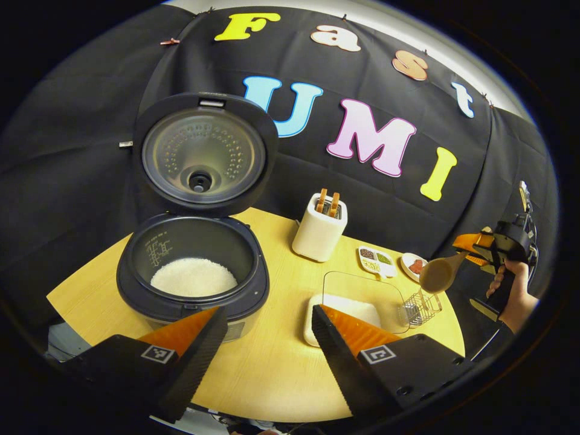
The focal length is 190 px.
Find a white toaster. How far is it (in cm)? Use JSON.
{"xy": [319, 226], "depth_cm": 51.9}
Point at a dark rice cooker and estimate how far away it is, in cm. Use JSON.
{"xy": [193, 290], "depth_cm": 32.5}
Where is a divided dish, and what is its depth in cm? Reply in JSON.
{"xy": [377, 258], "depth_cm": 64.6}
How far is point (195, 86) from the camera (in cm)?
62.7
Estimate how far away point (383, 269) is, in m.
0.590
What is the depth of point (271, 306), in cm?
39.5
